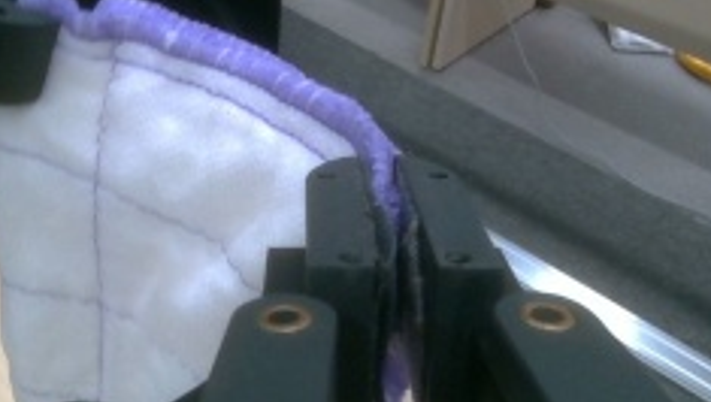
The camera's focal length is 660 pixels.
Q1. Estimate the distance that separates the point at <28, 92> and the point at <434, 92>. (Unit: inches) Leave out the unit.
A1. 68.3

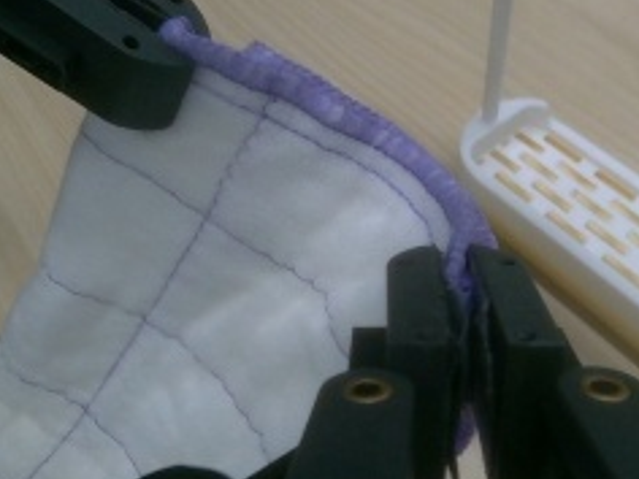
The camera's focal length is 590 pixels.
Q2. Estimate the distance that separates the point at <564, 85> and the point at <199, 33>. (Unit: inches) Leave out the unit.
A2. 10.5

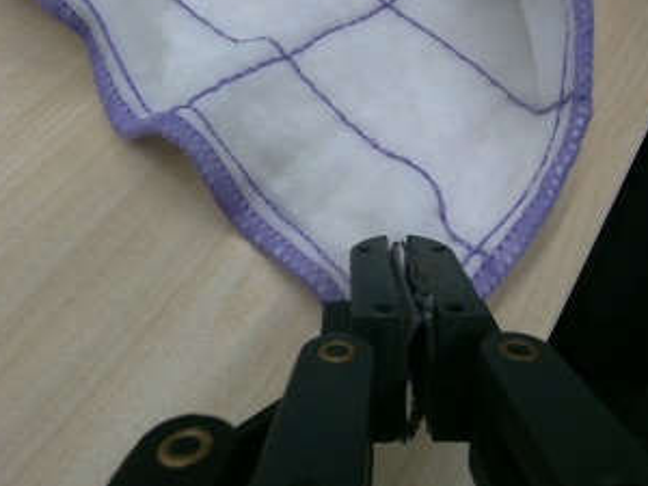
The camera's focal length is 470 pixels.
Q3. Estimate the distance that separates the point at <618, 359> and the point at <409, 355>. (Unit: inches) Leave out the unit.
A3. 7.0

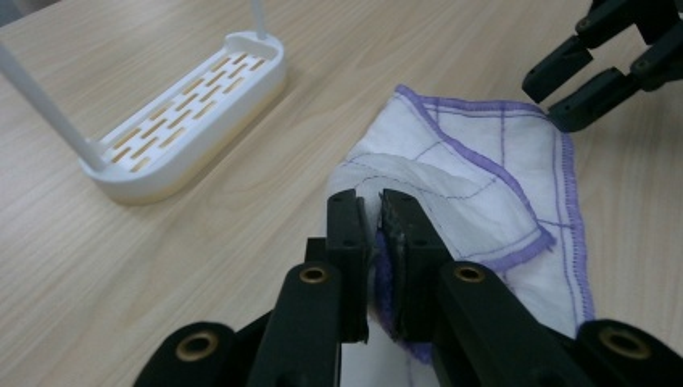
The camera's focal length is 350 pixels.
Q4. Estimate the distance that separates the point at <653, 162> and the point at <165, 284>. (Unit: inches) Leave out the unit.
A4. 12.2

